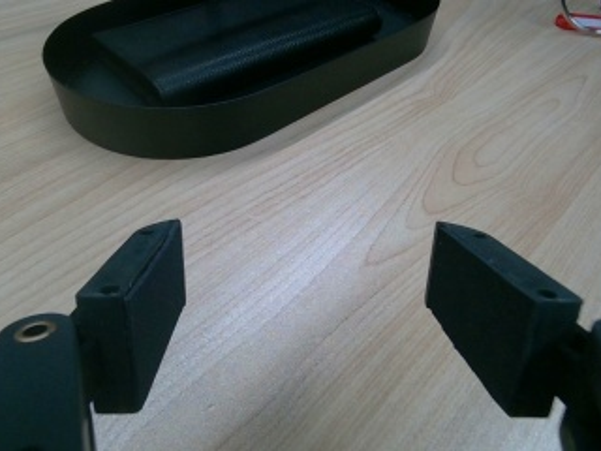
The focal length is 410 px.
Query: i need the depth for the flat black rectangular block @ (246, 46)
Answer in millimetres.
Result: 255 millimeters
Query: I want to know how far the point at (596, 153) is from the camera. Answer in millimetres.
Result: 244 millimeters
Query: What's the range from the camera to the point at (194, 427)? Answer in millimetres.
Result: 126 millimeters
